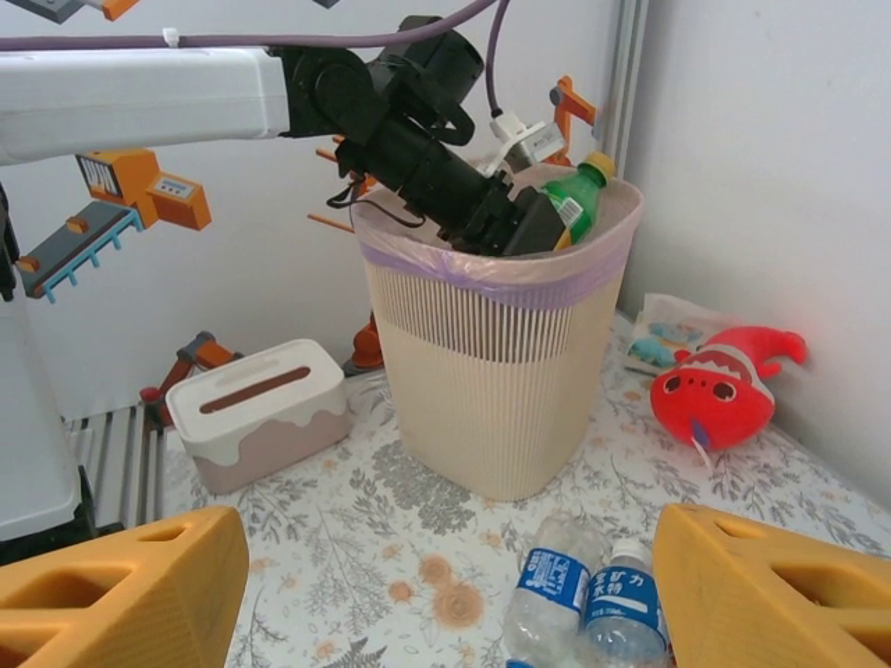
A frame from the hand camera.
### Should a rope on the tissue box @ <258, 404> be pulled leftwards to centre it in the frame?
no

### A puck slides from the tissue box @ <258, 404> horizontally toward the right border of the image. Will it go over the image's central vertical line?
yes

